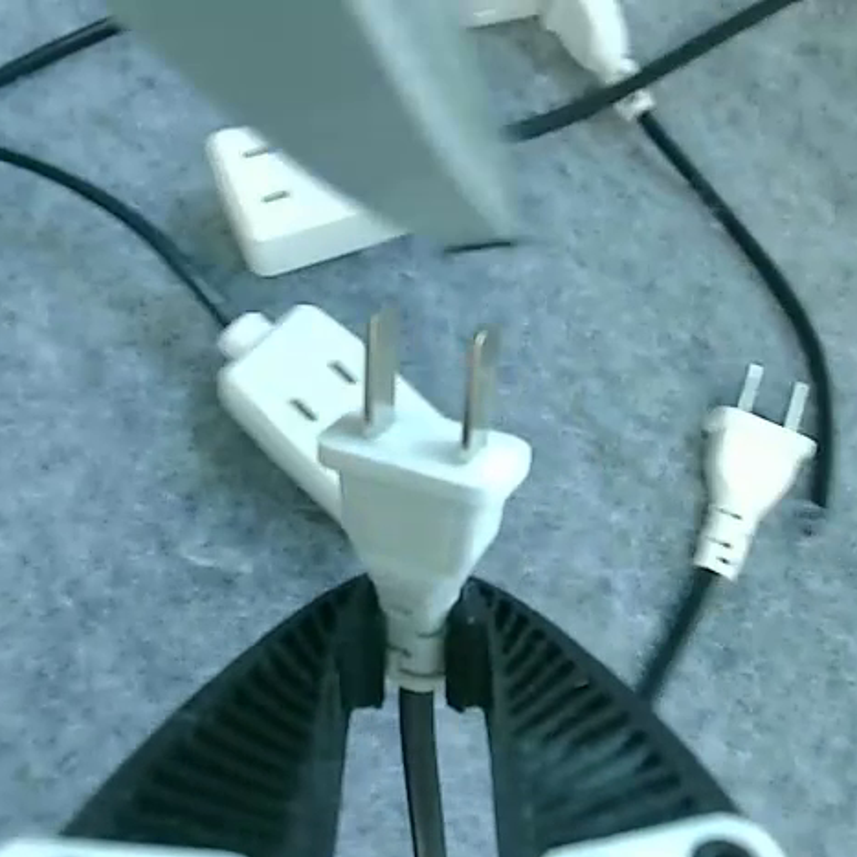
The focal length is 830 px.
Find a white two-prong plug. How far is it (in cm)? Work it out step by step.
Pixel: (755, 459)
Edges: (708, 449), (783, 495)
Span in the image = √((783 − 708)² + (495 − 449)²) = 88 px
Physical span ≈ 2.1 cm
Distance = focal length × physical span ÷ span in the image = 830 × 2.1 ÷ 88 = 19.8 cm
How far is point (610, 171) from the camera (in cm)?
22.4
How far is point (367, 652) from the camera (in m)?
0.114
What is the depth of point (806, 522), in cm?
20.7
